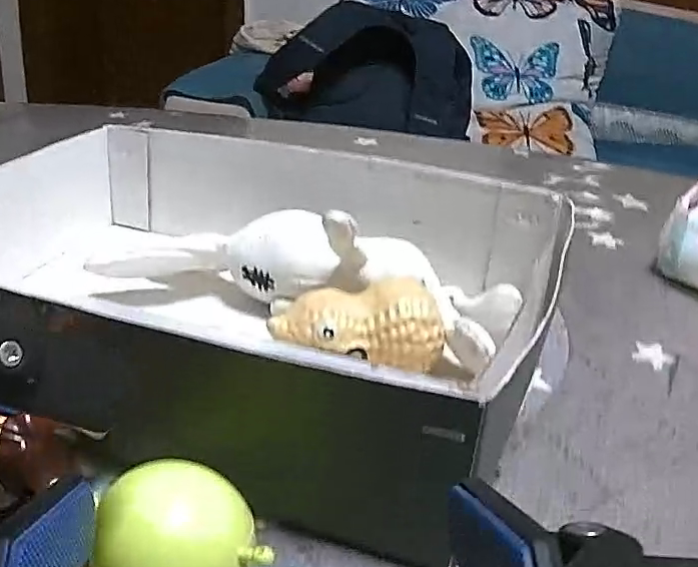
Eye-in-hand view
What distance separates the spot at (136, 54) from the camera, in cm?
250.5
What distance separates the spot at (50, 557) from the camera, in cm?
10.1
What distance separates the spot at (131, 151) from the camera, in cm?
43.8
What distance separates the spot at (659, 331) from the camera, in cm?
38.2
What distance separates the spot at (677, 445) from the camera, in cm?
29.6
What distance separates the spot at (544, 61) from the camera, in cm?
162.8
